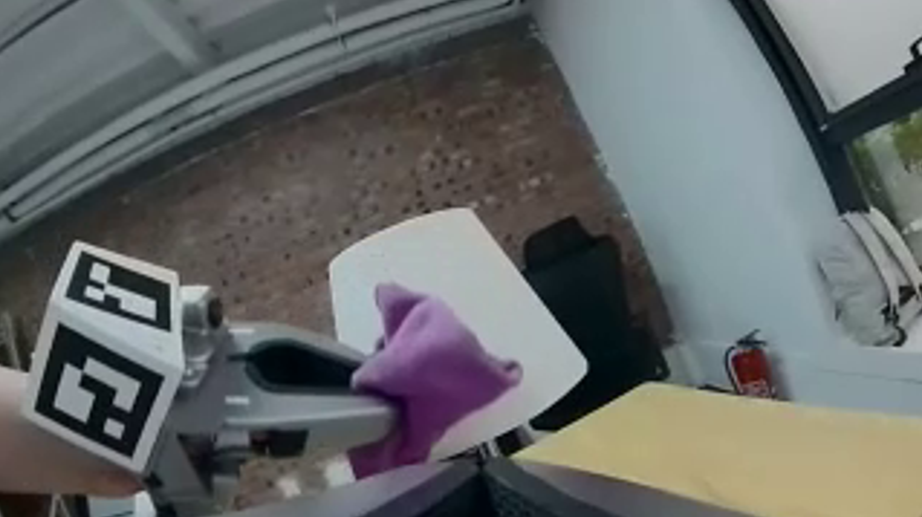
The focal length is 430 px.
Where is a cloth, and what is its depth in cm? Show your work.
Location: (429, 368)
Endpoints: (356, 374), (481, 408)
Apparent size = sqrt((481 - 356)^2 + (408 - 374)^2) = 130 px
True size: about 7.7 cm
Distance = focal length * true size / apparent size = 430 * 7.7 / 130 = 25.5 cm
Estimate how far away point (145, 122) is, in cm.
200.6
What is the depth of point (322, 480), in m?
2.128
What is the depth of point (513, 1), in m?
2.341
